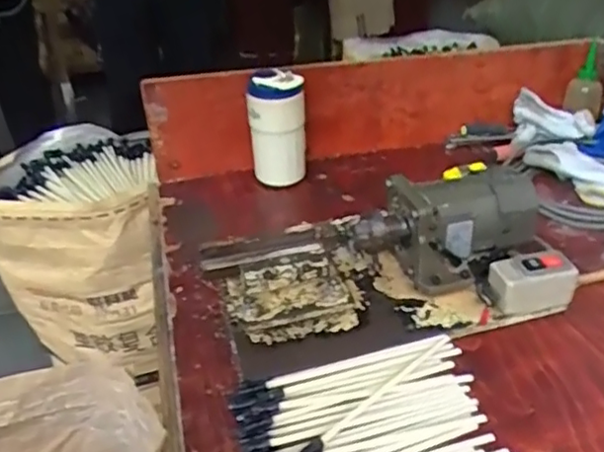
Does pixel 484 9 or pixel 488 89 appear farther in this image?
pixel 484 9

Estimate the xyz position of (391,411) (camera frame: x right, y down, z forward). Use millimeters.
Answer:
(78, 161, 531)

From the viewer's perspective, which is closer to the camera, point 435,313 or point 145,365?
point 435,313

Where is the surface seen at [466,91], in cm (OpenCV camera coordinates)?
(26.6, -21.9, 98.4)

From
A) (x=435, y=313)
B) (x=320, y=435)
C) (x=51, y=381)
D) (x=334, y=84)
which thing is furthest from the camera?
(x=334, y=84)

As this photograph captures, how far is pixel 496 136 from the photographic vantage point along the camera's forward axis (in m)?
1.01

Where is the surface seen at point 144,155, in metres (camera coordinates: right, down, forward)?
(-0.273, -0.123, 1.090)

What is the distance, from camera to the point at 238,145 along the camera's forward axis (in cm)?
105.6

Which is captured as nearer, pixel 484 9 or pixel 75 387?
pixel 75 387

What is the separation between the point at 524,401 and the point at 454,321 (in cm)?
11.3

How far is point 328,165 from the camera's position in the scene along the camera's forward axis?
3.077 ft

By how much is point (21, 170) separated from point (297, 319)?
2.155ft

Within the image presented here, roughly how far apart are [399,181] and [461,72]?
0.36m

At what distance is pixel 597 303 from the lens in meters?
0.65

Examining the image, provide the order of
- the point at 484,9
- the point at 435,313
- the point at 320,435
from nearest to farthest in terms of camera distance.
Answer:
the point at 320,435, the point at 435,313, the point at 484,9

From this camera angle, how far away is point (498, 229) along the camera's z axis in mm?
668

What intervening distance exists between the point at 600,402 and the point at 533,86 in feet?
2.16

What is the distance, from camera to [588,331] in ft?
2.02

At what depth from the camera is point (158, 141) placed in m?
0.90

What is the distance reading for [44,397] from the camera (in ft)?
1.91

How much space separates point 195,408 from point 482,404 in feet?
0.84

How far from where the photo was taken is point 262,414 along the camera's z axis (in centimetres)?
52.7

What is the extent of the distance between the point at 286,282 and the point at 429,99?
0.48 metres
